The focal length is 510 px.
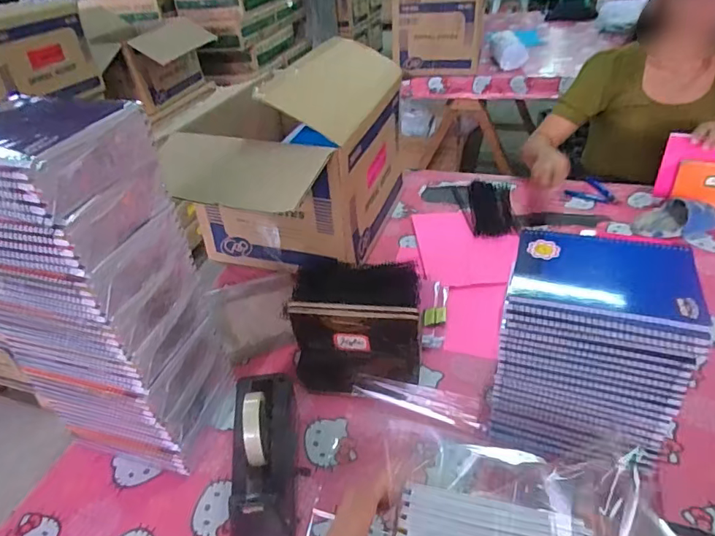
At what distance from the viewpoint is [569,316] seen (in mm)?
579

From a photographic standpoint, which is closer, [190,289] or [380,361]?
[190,289]

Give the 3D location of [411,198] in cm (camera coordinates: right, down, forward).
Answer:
(13.7, -17.6, 129.5)

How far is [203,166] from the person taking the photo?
32.30 inches

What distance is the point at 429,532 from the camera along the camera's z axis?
414mm

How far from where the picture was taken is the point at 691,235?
1.071 meters

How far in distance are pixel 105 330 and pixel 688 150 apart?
1.193 meters

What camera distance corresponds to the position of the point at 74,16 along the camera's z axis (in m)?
1.819

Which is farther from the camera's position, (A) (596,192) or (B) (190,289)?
(A) (596,192)

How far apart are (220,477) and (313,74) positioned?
722mm

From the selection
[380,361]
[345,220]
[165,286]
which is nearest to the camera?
[165,286]

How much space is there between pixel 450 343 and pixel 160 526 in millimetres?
514

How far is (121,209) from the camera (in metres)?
0.519

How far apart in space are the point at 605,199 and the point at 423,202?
42.4cm

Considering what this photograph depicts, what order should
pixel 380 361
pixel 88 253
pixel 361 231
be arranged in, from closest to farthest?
pixel 88 253
pixel 380 361
pixel 361 231

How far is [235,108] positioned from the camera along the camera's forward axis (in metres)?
1.128

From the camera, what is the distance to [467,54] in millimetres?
2150

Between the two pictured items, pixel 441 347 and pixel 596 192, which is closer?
pixel 441 347

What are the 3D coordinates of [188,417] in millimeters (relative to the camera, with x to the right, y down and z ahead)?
(-233, 206, 687)

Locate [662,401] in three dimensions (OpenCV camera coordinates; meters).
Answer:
(0.347, 0.152, 0.593)

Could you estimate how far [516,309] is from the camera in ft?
1.932

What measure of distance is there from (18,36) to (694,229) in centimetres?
205.3

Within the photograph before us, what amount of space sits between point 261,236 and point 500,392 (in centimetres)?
61.5
